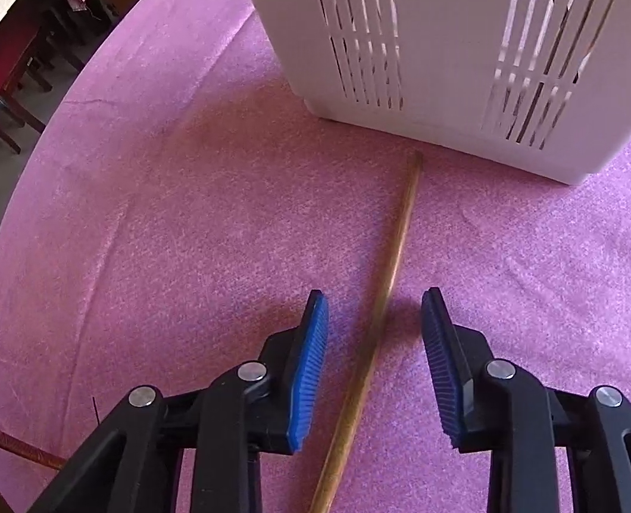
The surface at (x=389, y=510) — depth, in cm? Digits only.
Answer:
11.1
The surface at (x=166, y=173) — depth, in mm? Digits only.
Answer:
177
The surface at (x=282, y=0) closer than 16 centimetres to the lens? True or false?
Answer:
true
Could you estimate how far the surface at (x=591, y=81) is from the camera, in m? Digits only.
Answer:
0.070
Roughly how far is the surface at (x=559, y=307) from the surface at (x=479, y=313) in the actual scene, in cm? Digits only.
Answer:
3.2
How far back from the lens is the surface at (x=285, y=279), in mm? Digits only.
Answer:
145
